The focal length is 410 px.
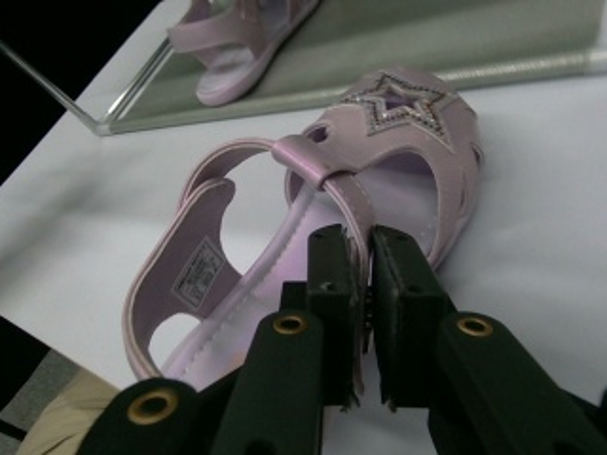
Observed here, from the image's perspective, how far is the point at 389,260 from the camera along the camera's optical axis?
0.085 metres

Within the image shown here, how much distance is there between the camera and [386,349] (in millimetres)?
81

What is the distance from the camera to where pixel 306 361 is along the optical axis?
61mm

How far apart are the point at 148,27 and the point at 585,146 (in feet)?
2.011

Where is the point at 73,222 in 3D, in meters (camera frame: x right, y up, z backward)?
(-0.208, 0.004, -0.376)

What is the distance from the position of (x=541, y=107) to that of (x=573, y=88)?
0.051 ft

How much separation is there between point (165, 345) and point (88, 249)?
15.2 cm

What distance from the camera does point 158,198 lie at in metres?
0.321

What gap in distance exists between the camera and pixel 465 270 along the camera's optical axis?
6.44 inches

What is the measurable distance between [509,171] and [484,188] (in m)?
0.013

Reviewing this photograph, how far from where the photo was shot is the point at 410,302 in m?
0.073

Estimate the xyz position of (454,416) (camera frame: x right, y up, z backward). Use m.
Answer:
(0.025, -0.031, -0.066)

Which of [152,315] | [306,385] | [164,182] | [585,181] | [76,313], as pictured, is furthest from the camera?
[164,182]

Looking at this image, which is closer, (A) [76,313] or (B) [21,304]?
(A) [76,313]

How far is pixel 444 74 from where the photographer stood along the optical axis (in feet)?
0.720

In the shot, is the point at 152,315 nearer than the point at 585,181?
Yes

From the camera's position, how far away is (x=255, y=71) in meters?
0.322

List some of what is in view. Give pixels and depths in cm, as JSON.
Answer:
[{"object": "strap", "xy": [344, 194], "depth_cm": 10.2}]
